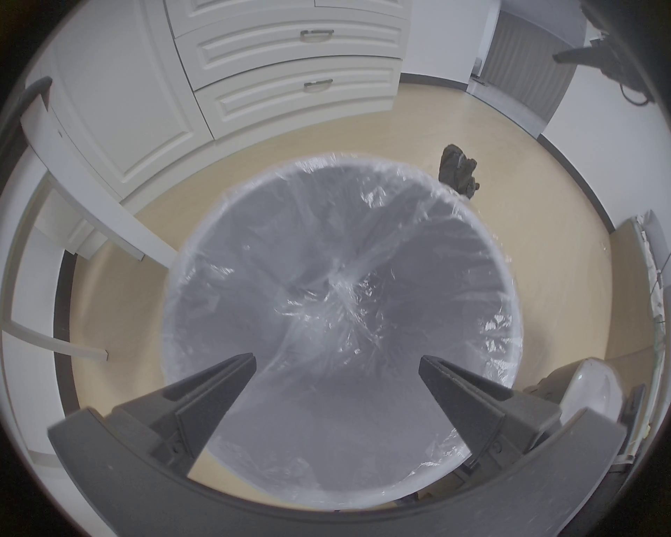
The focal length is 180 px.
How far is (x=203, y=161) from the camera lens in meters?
0.499

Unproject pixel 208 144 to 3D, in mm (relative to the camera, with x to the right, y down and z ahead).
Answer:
(-431, -426, 463)

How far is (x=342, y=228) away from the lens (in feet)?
0.538

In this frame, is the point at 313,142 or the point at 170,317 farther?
the point at 313,142

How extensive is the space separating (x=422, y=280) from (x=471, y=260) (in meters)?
0.052

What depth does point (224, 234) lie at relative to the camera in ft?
0.381

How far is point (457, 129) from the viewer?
659 mm

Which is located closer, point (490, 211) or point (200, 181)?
point (490, 211)

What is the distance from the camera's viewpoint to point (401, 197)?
0.453ft

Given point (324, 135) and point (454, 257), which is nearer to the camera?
point (454, 257)

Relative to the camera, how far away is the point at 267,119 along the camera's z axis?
1.639 ft

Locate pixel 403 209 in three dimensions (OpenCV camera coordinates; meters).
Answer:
(0.058, -0.051, 0.144)

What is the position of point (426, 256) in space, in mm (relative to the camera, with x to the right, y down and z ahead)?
(83, -12, 155)

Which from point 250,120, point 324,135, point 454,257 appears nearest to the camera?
point 454,257

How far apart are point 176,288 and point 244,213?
0.229ft

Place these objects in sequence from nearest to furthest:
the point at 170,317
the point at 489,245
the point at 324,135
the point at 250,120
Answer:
the point at 170,317
the point at 489,245
the point at 250,120
the point at 324,135

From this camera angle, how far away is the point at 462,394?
1.96 inches

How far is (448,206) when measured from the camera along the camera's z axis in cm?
12.3

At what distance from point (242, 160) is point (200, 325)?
25.02 inches

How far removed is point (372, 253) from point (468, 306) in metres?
0.102

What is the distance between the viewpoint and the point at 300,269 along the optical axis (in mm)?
183

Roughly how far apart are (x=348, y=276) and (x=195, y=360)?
0.162 m

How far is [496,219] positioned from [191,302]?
67.8 centimetres
